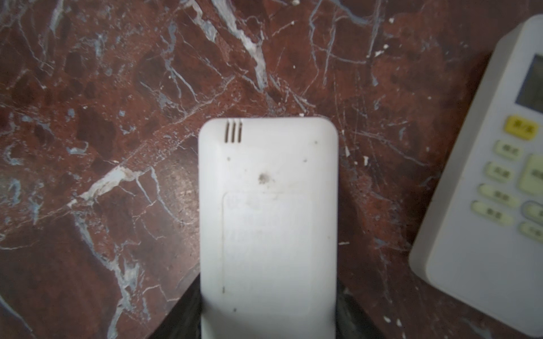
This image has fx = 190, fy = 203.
Need depth of the point at (117, 225) from the camera. I need it in millimetres.
Answer:
122 mm
In three-dimensional space, how far apart are the point at (295, 14) and the point at (117, 225)? I need it in millimetres.
Answer:
169 mm
I want to know how far the point at (122, 47) is from the camera. I need it in millimetres.
Answer:
131 mm
Is the camera closer to the point at (75, 82) than to the point at (410, 60)?
Answer:
no
camera to the point at (63, 287) distance pls
I need it in millimetres.
Answer:
123 mm
how far away is the point at (295, 14) from the camera in this shot
I need it in millimetres.
Answer:
120 mm
